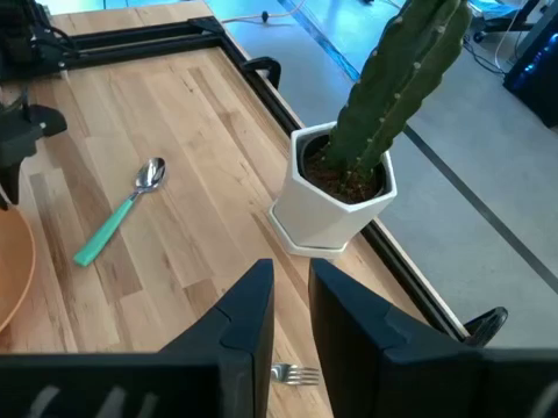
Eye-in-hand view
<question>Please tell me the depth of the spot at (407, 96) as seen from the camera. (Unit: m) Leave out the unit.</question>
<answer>0.343</answer>
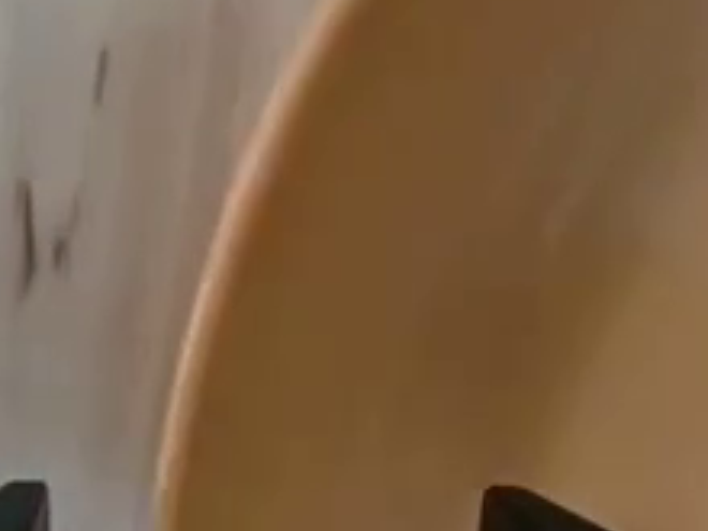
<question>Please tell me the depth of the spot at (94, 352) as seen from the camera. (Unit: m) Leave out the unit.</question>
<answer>0.126</answer>
